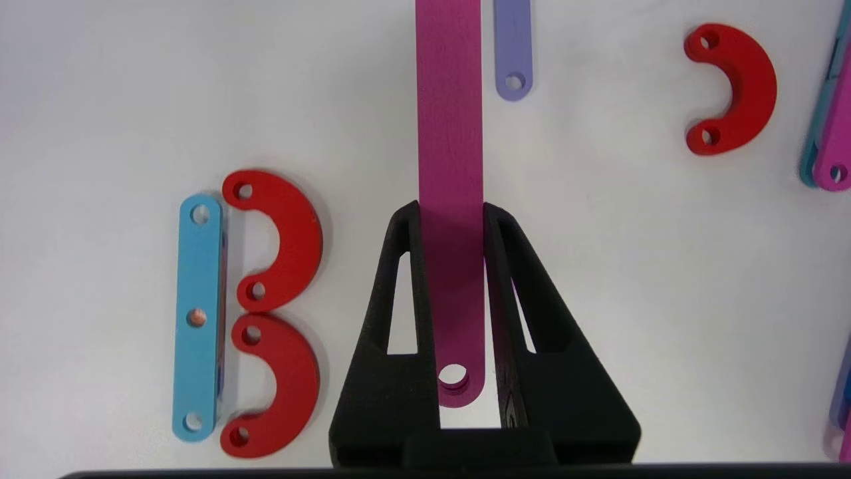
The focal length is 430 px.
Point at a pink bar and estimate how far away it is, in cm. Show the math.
Position in the image: (450, 145)
Endpoints: (420, 203), (483, 202)
Apparent span = sqrt((483 - 420)**2 + (203 - 202)**2) = 63 px
True span ~ 1.8 cm
Depth = focal length * true span / apparent span = 430 * 1.8 / 63 = 12.3 cm
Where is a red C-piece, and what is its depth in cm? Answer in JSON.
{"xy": [719, 45], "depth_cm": 22.3}
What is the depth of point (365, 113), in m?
0.23
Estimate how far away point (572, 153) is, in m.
0.23
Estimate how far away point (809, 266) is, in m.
0.23
